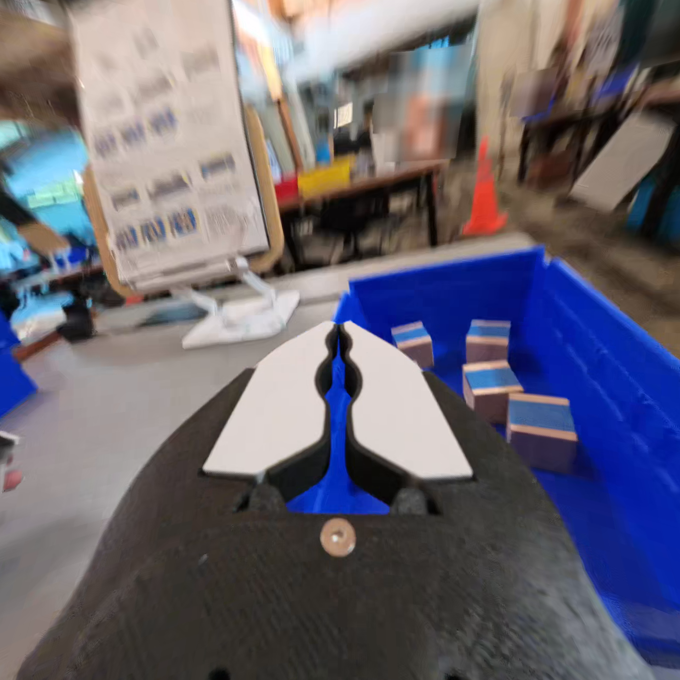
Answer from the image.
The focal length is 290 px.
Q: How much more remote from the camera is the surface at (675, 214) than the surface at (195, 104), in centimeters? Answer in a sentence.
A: Taking the surface at (195, 104) as the reference, the surface at (675, 214) is farther away by 126.9 centimetres.
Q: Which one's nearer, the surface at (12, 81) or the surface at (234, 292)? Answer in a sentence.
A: Between the surface at (12, 81) and the surface at (234, 292), the lens is nearest to the surface at (234, 292).
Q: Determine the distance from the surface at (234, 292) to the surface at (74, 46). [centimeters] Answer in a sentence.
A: A straight line from the surface at (234, 292) to the surface at (74, 46) would be 49.2 centimetres long.
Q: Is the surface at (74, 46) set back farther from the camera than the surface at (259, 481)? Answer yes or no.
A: yes
